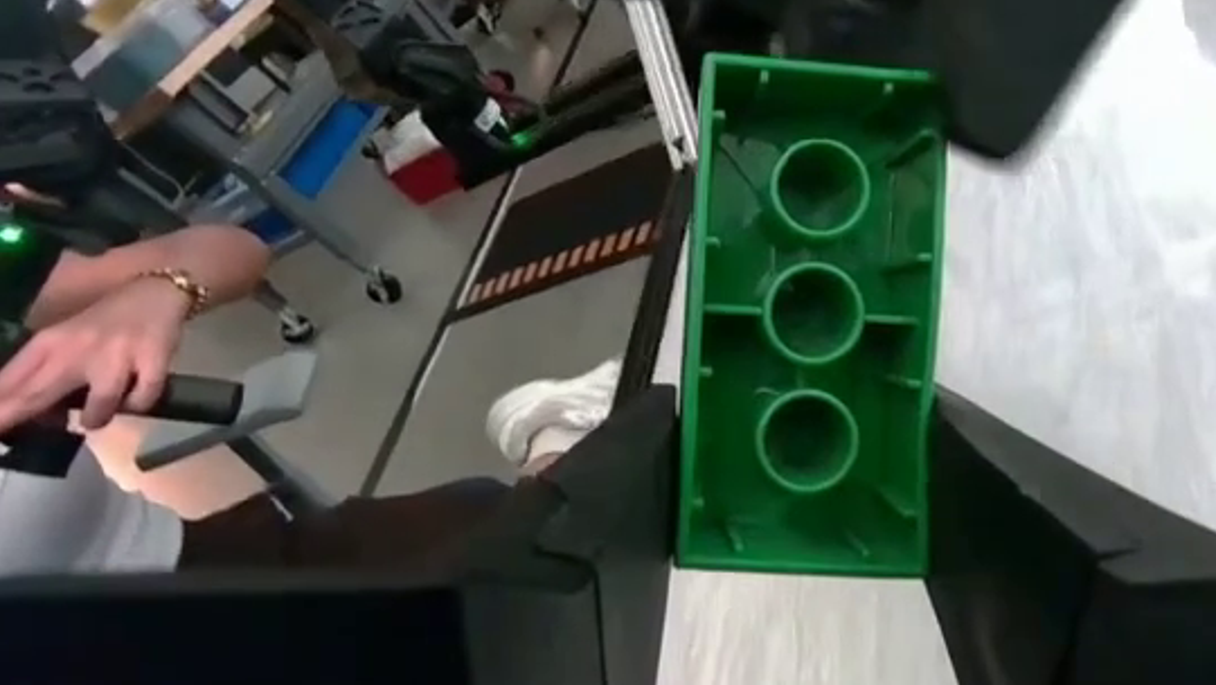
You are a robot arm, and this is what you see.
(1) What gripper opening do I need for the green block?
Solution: approx. 3.3 cm
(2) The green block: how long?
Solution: approx. 6.6 cm
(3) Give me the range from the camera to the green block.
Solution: approx. 10.0 cm
